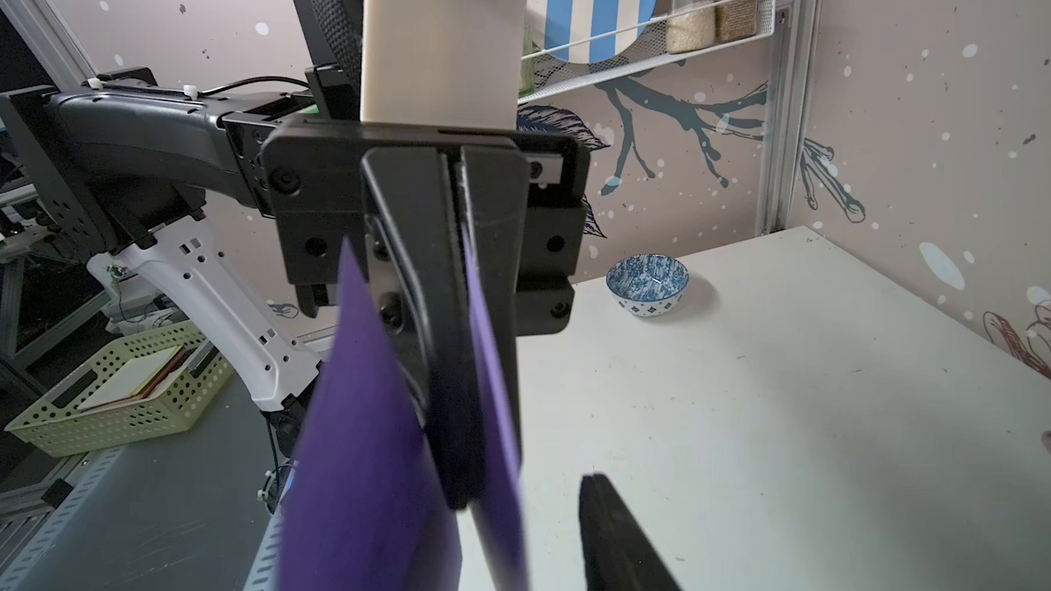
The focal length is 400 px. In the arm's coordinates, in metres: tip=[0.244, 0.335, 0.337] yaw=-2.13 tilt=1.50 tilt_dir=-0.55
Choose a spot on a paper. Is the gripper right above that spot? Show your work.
Paper: at (369, 563)
Spot straight below the gripper: (508, 493)
Error right in the picture ≈ -0.014 m
Error up in the picture ≈ -0.029 m
Picture right, in the arm's axes = (cos(yaw), sin(yaw)) = (cos(-2.13), sin(-2.13)) = (-0.531, -0.848)
Picture up, in the arm's axes = (-sin(yaw), cos(yaw)) = (0.848, -0.531)
Move = error right × picture right + error up × picture up = -0.014 × (-0.531, -0.848) + (-0.029) × (0.848, -0.531) = (-0.017, 0.027) m
Goal = tip + move = (0.244, 0.335) + (-0.017, 0.027) = (0.227, 0.362) m
Length of the move = √((-0.017)² + 0.027²) = 0.032 m
Lined up (within 0.02 m)? 0.032 ≥ 0.02, so no
